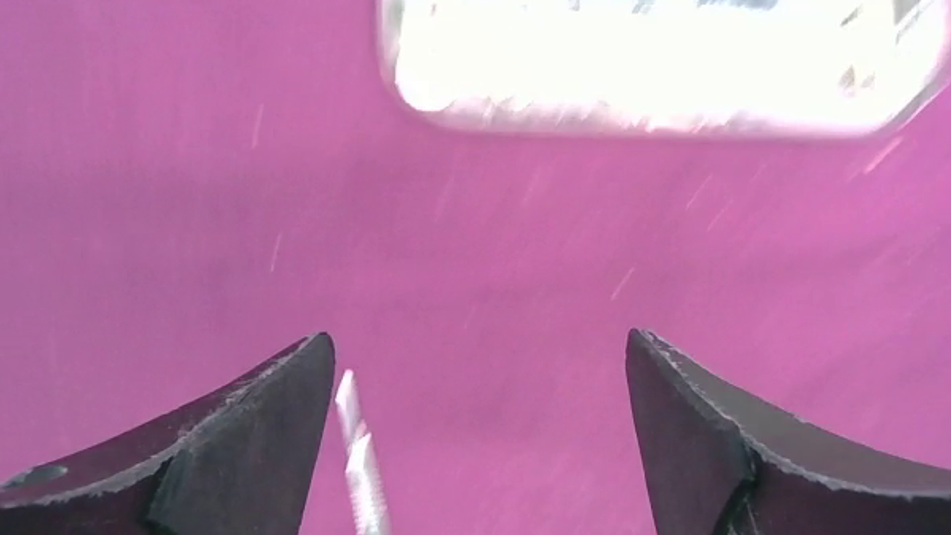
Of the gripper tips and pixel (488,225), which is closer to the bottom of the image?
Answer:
the gripper tips
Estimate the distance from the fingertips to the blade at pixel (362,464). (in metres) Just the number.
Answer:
0.157
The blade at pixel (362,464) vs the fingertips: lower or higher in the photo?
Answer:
lower
